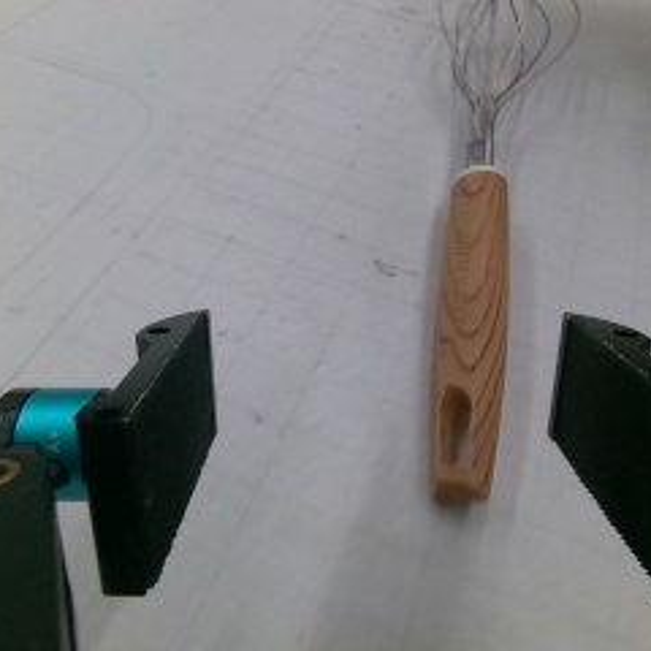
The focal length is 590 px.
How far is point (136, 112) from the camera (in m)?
0.25
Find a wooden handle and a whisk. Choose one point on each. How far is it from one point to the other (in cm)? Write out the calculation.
Wooden handle: pixel (470, 359), depth: about 16.8 cm
Whisk: pixel (505, 47), depth: about 32.3 cm
Gap across the image: about 17.3 cm
Depth gap = 32.3 - 16.8 = 15.5 cm
Total distance = sqrt(gap across the image^2 + depth gap^2) = sqrt(17.3^2 + 15.5^2) = 23.2 cm
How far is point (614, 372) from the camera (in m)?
0.09
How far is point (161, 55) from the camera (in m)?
0.28
